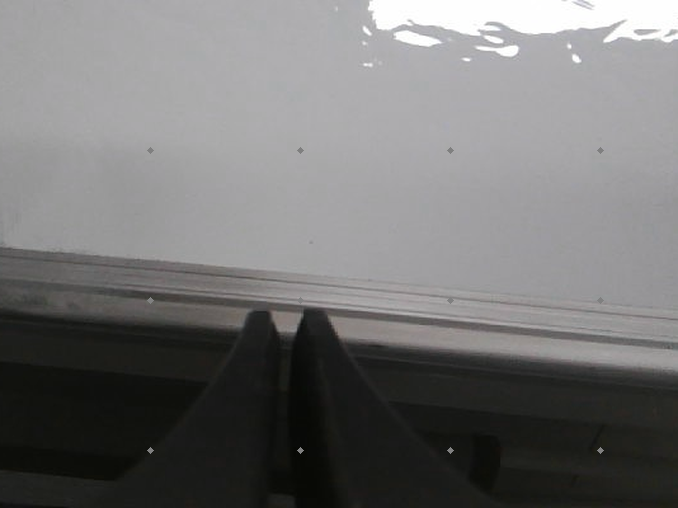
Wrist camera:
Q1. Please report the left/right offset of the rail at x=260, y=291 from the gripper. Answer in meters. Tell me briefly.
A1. About 0.007m left, I think.

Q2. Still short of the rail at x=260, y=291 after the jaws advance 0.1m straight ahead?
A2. no

